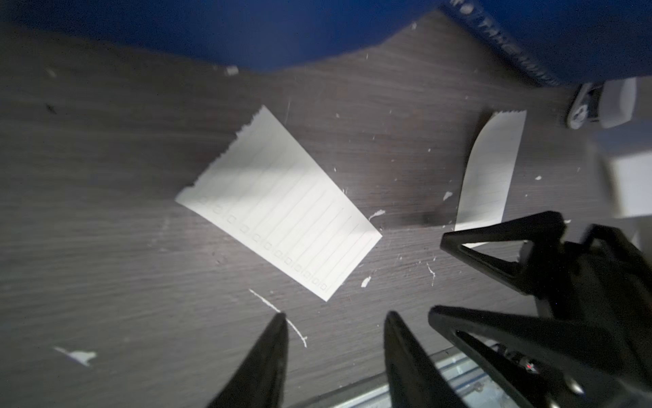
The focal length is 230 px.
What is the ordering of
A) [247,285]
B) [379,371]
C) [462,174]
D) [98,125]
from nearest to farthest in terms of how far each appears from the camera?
[379,371]
[98,125]
[247,285]
[462,174]

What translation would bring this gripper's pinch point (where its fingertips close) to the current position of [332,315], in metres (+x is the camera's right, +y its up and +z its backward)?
(0.001, -0.046, -0.102)

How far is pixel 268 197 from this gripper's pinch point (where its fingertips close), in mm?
83

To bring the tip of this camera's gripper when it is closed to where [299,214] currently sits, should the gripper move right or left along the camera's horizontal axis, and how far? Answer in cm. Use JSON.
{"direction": "left", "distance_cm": 2.3}

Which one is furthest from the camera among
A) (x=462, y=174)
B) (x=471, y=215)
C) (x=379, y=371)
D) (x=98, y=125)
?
(x=471, y=215)

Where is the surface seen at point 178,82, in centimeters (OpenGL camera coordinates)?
(-7.7, 5.3, -11.4)

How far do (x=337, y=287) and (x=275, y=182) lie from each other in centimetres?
9.9

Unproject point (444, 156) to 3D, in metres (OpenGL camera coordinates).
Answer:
(0.094, 0.031, -0.192)

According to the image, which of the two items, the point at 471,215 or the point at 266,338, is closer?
the point at 266,338

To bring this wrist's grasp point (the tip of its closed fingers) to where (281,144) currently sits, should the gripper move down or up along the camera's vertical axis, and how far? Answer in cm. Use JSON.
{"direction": "up", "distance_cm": 8.0}

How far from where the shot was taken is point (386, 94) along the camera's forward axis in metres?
0.16

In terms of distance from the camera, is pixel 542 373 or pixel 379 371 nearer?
pixel 379 371

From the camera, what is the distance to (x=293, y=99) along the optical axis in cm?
13.6

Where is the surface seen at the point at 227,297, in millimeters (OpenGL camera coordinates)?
(-72, -65, -156)

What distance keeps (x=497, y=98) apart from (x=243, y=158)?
212mm

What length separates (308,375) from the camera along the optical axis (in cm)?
20.7

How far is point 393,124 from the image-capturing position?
166 mm

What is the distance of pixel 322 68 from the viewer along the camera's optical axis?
13.7cm

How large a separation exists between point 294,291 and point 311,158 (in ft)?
0.32

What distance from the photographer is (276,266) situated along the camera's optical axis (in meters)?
0.16

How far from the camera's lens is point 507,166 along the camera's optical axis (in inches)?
8.91

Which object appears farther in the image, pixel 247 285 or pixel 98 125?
pixel 247 285

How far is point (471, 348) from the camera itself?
0.14 m

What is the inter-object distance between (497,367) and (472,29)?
0.21m

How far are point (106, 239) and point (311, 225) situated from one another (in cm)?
11.3

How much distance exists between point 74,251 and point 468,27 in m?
0.27

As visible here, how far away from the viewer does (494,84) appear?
190mm
